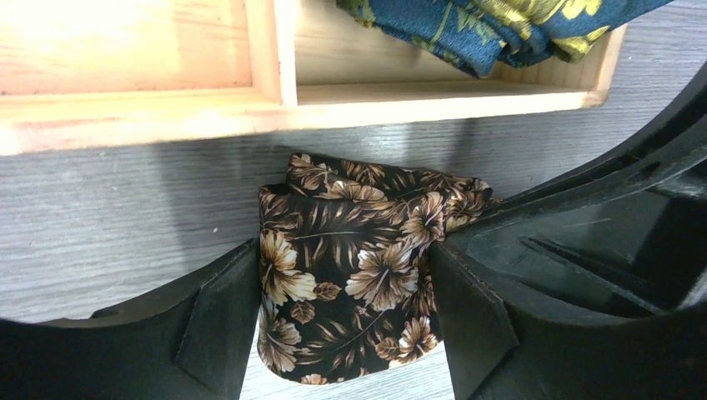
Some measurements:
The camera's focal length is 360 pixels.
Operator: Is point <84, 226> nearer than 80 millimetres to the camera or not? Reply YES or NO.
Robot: NO.
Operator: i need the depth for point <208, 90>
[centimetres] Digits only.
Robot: 11.7
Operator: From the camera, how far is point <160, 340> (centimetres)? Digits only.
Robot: 6.8
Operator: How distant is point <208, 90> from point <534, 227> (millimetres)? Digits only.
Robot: 125
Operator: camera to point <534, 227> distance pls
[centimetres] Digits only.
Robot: 13.5
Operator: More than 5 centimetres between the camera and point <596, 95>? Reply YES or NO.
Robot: YES.
